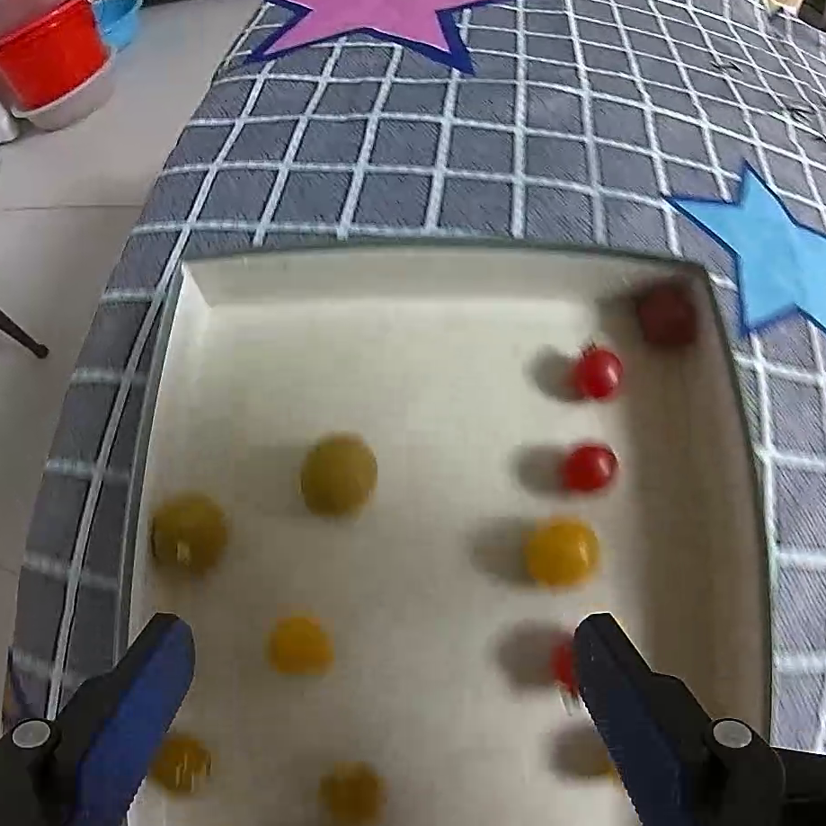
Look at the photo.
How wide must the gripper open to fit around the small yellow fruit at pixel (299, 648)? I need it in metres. 0.020 metres
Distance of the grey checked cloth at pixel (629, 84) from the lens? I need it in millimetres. 266 millimetres
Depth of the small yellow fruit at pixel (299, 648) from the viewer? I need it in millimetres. 168 millimetres
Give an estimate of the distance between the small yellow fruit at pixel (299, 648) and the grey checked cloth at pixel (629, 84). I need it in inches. 14.4 inches
